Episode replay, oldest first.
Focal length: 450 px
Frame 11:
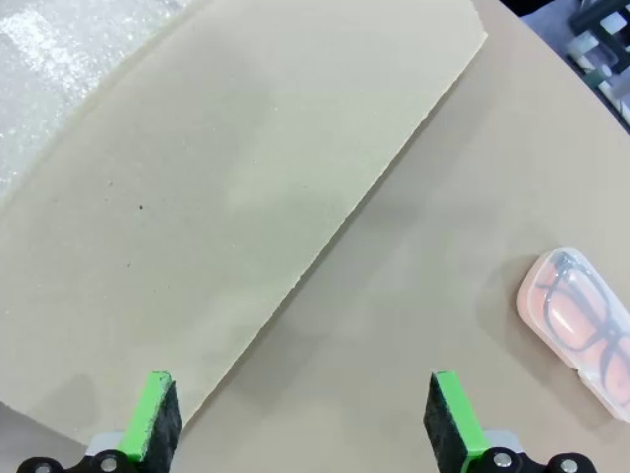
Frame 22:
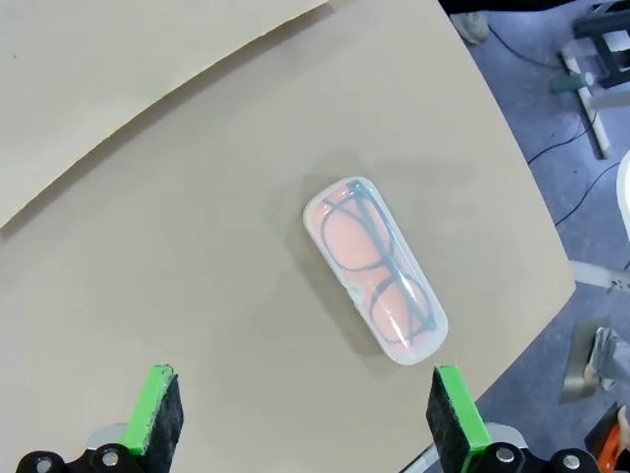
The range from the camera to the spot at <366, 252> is 35.7 cm.
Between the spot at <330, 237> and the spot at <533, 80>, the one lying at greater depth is the spot at <533, 80>.
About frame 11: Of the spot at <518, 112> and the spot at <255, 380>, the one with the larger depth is the spot at <518, 112>.
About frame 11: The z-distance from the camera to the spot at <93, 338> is 16.1 cm.
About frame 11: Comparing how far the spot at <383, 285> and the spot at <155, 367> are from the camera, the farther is the spot at <383, 285>.
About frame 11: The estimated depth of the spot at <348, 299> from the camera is 24.7 cm.
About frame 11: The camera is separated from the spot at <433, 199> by 27.0 cm.
